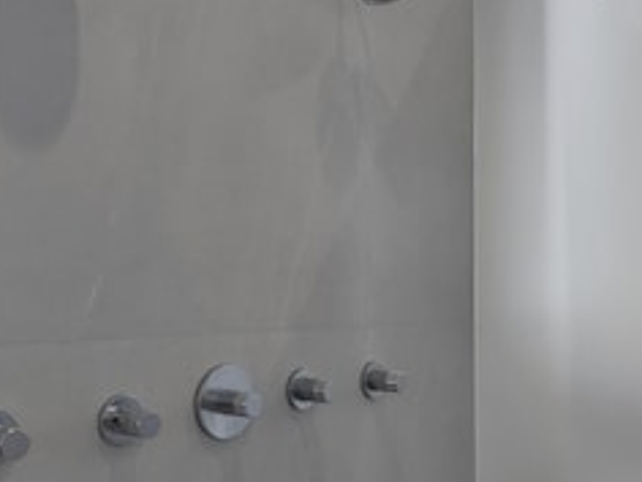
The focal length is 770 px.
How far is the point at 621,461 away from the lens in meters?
1.71

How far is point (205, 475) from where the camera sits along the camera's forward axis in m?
1.34

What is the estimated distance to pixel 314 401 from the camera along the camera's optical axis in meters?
1.50

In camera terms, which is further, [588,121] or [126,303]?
[588,121]

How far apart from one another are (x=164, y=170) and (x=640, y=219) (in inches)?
40.9

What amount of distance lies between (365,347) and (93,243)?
0.70 meters

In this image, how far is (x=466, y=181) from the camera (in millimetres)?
1992

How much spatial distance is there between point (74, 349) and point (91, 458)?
172mm

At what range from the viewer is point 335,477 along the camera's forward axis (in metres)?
1.60

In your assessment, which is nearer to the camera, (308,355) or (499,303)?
(308,355)

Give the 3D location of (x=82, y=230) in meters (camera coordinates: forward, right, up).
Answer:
(1.19, -0.36, 0.01)

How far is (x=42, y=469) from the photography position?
112 centimetres

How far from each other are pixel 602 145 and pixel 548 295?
1.21ft

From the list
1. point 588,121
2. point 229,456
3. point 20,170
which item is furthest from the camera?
point 588,121

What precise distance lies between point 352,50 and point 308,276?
50 cm

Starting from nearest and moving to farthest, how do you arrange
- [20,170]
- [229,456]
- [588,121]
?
1. [20,170]
2. [229,456]
3. [588,121]

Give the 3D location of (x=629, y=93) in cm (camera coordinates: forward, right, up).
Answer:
(172, 68, 32)

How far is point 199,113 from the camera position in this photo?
1365 millimetres

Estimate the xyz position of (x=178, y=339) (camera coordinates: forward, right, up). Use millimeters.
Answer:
(1310, -242, -169)

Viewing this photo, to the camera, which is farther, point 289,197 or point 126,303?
point 289,197

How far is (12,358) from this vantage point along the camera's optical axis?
1.10m

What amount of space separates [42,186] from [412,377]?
3.28 ft

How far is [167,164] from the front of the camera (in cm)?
131
